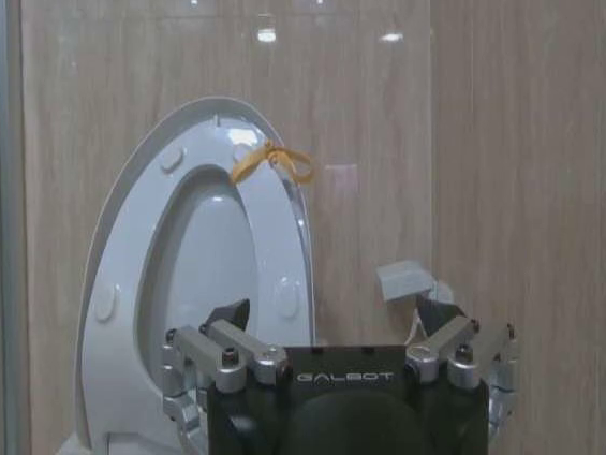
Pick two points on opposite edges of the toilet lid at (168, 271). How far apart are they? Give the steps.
True size: about 38.4 cm
Edges: (86, 271), (310, 271)
Size in pixels = 310 - 86 = 224 px
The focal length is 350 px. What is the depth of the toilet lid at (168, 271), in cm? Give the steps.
Distance = focal length * true size / size in pixels = 350 * 38.4 / 224 = 60.0 cm
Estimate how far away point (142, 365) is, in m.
0.550
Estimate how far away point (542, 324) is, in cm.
44.0
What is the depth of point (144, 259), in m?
0.582
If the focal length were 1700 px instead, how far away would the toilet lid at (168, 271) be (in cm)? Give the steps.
Distance = focal length * true size / size in pixels = 1700 * 38.4 / 224 = 291.4 cm
